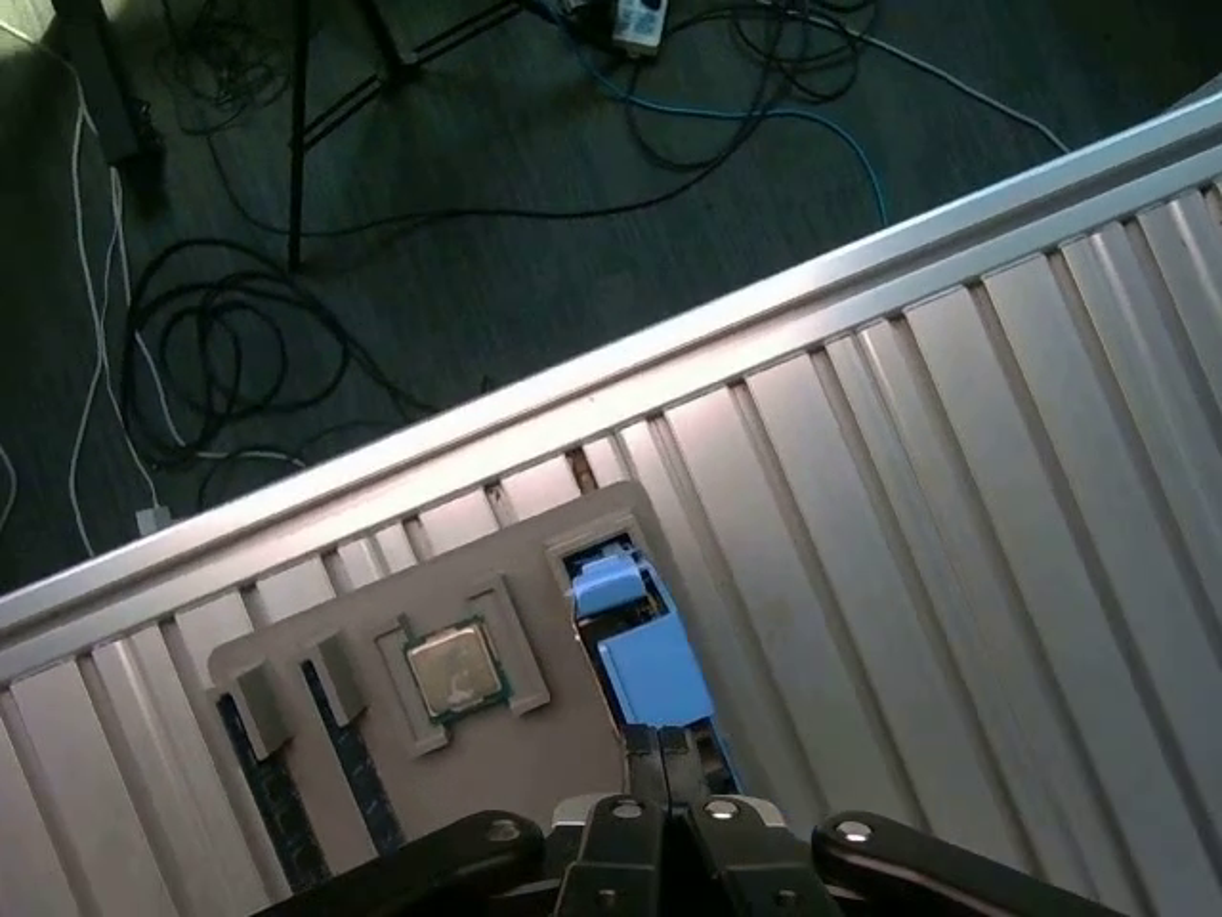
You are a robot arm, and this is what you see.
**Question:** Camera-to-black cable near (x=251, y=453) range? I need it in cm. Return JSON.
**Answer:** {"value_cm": 118.8}

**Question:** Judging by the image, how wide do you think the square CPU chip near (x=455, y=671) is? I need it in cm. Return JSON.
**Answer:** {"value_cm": 3.4}

